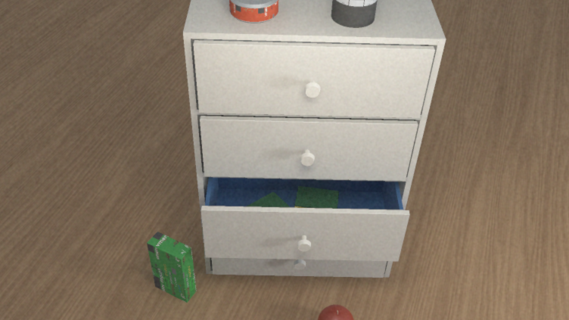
In the depth comparison of the spot at pixel [174, 7] and the spot at pixel [366, 301], the closer one is the spot at pixel [366, 301].
In the depth comparison of the box seen at [172, 266] and the can seen at [253, 3], the closer one is the can.
In the depth comparison of the spot at pixel [206, 266] and the spot at pixel [281, 98], the closer one is the spot at pixel [281, 98].
In the depth comparison of the sponge seen at [316, 198] and the spot at pixel [213, 214], the closer one is the spot at pixel [213, 214].
